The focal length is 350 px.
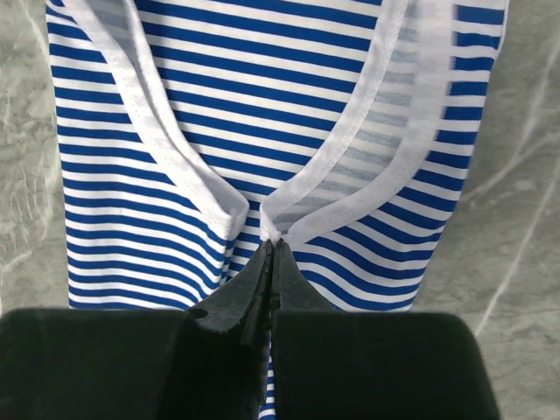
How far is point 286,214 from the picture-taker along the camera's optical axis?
177 millimetres

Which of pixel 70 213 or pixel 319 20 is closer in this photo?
pixel 319 20

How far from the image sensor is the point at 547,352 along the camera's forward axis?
0.621 ft

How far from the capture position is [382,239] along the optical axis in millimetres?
172

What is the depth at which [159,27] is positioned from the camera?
157mm

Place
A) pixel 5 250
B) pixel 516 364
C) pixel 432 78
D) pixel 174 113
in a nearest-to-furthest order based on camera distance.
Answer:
pixel 432 78, pixel 174 113, pixel 516 364, pixel 5 250

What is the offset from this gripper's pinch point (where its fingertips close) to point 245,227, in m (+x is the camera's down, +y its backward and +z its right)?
(-0.009, -0.033, -0.017)

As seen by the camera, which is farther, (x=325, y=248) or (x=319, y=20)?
(x=325, y=248)

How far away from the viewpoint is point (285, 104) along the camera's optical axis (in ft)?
0.532

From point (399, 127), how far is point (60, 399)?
0.156 metres

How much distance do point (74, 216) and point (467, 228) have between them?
207mm

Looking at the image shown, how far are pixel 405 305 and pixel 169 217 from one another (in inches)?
5.32

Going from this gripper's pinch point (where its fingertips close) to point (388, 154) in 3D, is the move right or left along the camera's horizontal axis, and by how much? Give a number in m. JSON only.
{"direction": "right", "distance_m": 0.053}

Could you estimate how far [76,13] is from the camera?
0.473 feet

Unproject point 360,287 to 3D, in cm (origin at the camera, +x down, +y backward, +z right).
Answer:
(4.2, -18.3, 3.9)

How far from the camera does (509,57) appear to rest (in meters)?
0.150

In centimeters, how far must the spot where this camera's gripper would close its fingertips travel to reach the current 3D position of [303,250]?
3.5

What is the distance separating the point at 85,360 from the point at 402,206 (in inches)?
6.11

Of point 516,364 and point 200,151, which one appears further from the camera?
point 516,364

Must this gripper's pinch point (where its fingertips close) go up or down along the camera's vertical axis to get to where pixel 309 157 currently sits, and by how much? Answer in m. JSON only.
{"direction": "up", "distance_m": 0.044}

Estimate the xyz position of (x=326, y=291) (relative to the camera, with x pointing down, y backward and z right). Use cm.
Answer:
(4.5, -18.7, 2.2)

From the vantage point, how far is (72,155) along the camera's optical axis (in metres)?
0.175

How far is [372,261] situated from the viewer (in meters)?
0.177

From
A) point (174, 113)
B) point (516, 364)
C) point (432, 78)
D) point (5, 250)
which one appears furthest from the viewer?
point (5, 250)

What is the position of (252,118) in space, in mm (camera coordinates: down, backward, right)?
(-43, -166, -17)

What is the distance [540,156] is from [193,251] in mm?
179

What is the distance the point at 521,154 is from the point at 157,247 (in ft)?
0.632
